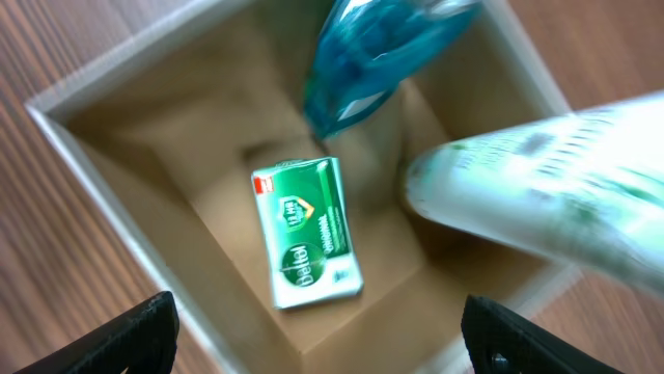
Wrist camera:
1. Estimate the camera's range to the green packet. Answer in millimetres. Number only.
210
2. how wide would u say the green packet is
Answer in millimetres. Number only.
52
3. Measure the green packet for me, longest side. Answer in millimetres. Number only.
88
